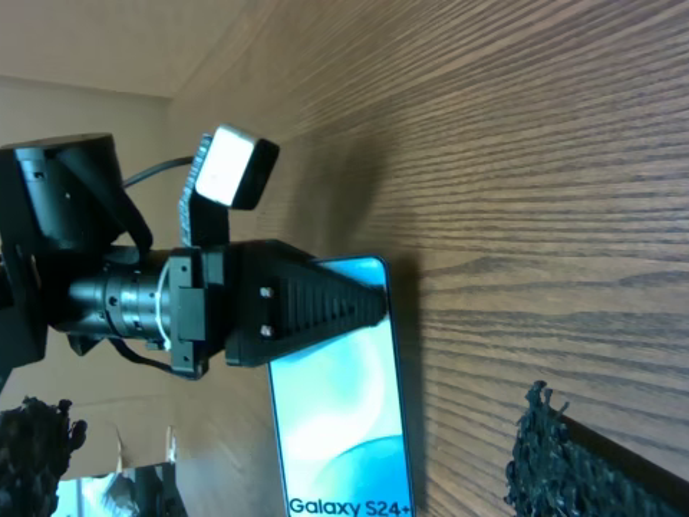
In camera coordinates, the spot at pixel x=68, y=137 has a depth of 24.9 cm.
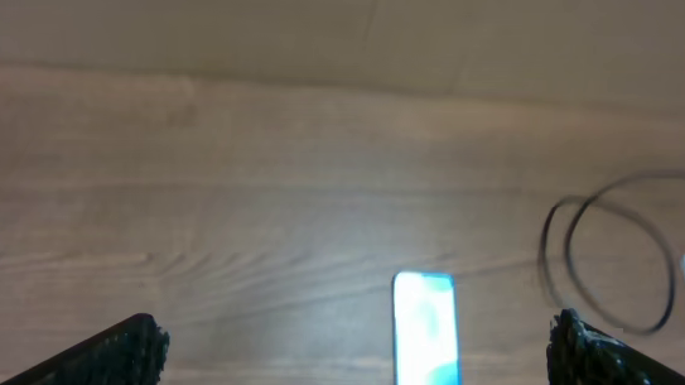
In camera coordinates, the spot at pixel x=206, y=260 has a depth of 48.5 cm.
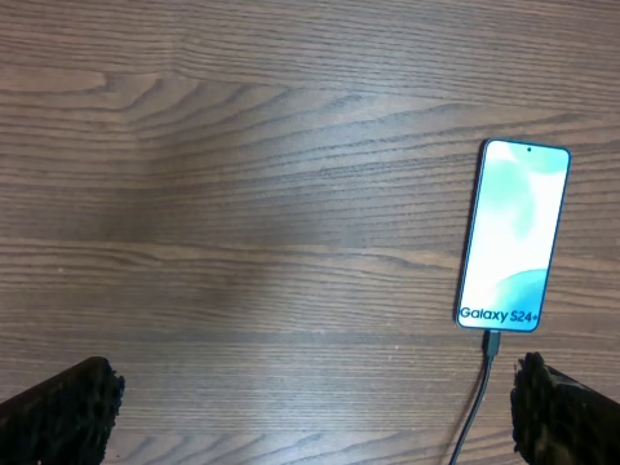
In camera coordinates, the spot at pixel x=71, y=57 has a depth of 30.0 cm.
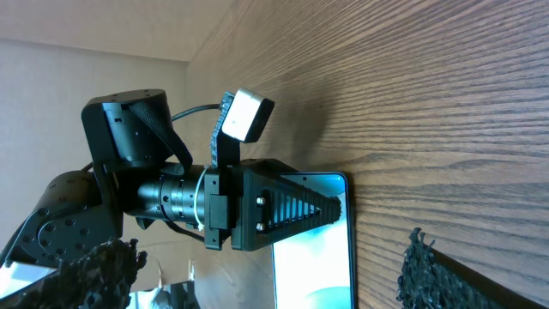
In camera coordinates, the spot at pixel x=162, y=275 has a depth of 98.7 cm.
